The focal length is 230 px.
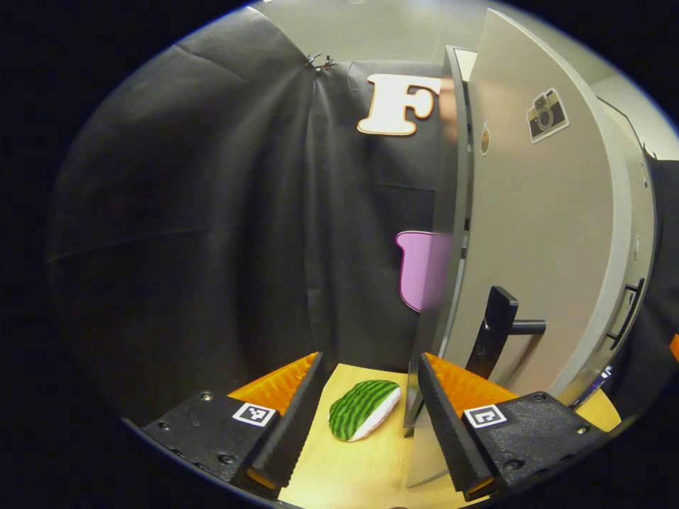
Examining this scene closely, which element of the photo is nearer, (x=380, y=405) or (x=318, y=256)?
(x=380, y=405)

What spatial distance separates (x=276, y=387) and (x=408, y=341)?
68.8 centimetres

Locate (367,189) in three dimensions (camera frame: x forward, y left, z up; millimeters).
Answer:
(616, -75, 211)

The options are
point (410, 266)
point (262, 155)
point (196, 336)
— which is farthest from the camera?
point (410, 266)

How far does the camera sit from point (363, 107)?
0.572 meters

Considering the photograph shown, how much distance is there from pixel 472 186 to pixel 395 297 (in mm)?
477

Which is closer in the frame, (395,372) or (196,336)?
(196,336)

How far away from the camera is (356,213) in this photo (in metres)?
0.641

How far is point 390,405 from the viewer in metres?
0.421

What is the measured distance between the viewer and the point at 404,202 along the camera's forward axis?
59.5 centimetres

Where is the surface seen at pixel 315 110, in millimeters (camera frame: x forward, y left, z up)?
(602, 100, 530)

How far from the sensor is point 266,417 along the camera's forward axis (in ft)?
0.201

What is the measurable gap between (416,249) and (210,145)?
0.580 m

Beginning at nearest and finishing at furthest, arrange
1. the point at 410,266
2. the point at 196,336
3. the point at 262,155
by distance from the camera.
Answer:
the point at 196,336 < the point at 262,155 < the point at 410,266

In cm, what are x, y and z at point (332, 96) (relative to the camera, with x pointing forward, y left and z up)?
(59.2, 5.1, 60.1)

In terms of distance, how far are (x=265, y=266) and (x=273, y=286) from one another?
0.194ft

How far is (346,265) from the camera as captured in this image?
0.675 meters

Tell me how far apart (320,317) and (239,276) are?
331 mm

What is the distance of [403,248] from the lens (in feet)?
2.040

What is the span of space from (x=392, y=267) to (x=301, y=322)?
31.7cm

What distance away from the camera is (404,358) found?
0.698m

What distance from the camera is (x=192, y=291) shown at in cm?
31.8
